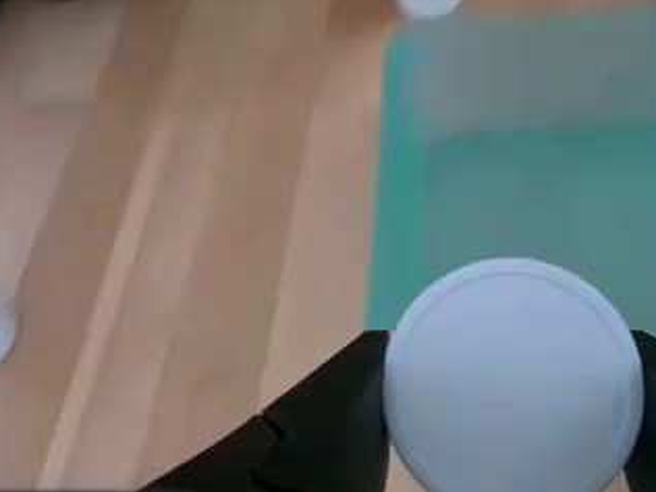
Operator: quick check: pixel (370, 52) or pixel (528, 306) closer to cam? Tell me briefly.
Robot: Depth-wise, of pixel (370, 52) and pixel (528, 306), the nearer is pixel (528, 306).
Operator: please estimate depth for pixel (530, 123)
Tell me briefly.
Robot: Pixel (530, 123) appears at a camera distance of 33.7 centimeters.
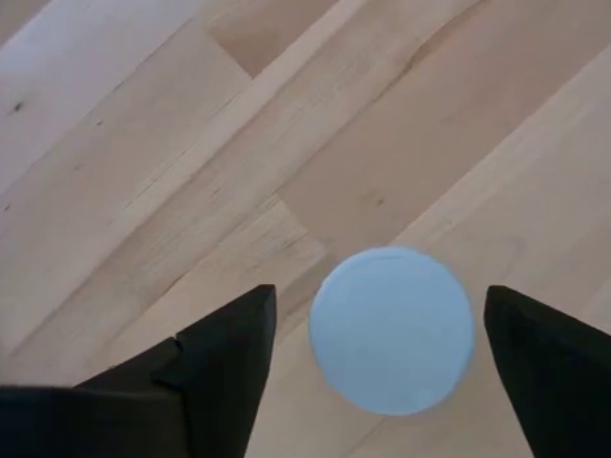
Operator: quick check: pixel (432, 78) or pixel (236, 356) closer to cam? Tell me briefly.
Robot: Depth-wise, of pixel (432, 78) and pixel (236, 356), the nearer is pixel (236, 356).
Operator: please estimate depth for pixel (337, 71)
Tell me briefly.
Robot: Pixel (337, 71) appears at a camera distance of 18.1 centimeters.
